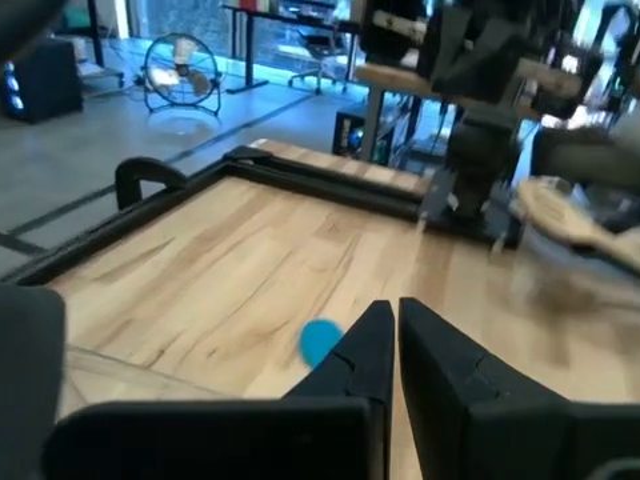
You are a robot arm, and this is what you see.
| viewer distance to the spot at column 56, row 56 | 319.5 centimeters |
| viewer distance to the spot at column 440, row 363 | 6.9 centimeters |
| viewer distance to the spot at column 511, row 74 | 30.8 centimeters |
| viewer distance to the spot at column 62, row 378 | 21.3 centimeters |
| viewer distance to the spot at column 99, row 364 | 35.0 centimeters |
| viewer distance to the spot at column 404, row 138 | 279.7 centimeters |
